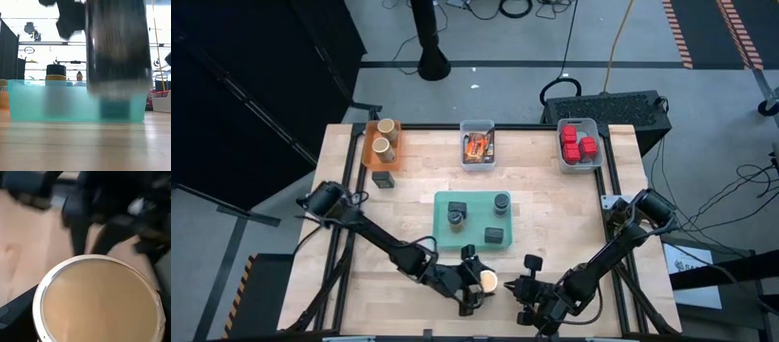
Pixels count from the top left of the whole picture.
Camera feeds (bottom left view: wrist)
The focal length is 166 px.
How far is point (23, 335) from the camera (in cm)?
7.2
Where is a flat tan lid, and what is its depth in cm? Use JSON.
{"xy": [98, 304], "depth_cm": 8.7}
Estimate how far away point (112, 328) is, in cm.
8.0
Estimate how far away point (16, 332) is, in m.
0.065
